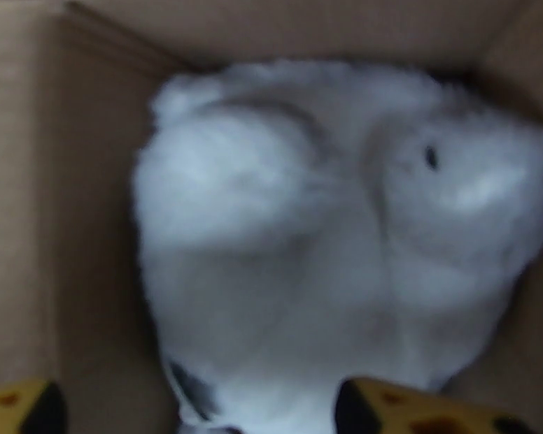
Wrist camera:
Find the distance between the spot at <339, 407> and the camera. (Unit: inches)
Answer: 3.8 in
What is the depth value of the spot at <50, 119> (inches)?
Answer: 4.3 in
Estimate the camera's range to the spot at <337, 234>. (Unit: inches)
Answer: 4.6 in
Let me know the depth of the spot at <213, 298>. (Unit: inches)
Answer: 4.8 in
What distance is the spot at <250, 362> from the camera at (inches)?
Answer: 5.0 in
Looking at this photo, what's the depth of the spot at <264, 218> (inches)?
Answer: 4.2 in
